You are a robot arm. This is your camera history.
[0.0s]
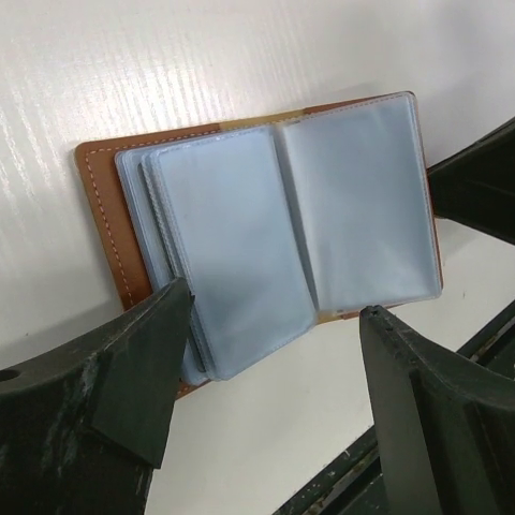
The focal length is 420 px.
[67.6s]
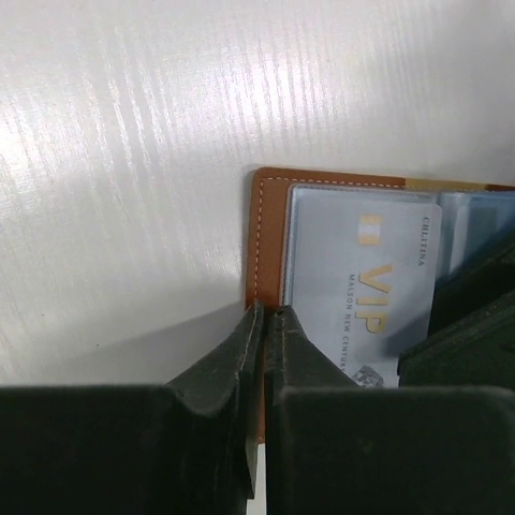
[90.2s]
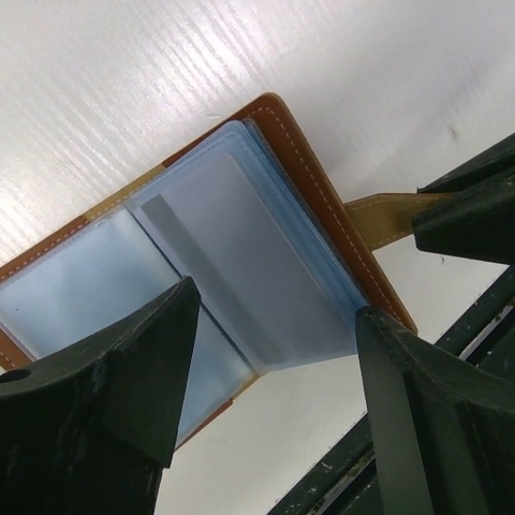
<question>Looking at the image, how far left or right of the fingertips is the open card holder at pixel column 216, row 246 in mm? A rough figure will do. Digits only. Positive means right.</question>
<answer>-22</answer>
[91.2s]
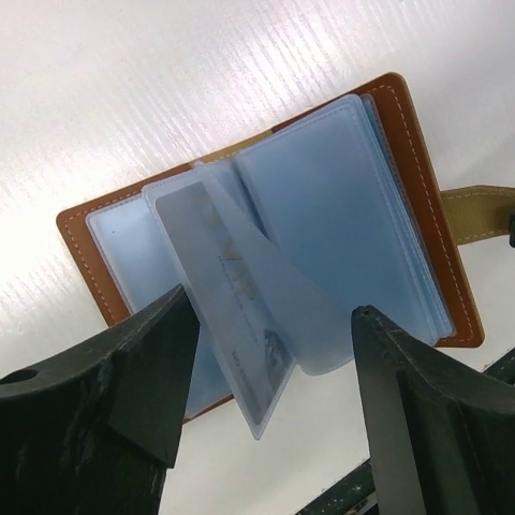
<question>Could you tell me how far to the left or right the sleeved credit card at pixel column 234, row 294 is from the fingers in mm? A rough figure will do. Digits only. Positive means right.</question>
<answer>-15</answer>
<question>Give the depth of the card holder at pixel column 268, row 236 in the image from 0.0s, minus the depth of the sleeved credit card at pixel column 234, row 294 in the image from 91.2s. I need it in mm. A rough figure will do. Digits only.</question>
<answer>24</answer>
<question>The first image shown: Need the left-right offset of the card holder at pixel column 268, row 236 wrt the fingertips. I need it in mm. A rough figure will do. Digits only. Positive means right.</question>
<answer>-4</answer>
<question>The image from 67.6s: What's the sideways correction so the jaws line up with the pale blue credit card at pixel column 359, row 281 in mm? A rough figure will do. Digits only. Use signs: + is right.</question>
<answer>+31</answer>
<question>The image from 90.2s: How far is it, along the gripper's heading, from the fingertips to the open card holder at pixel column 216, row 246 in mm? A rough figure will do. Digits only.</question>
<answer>24</answer>
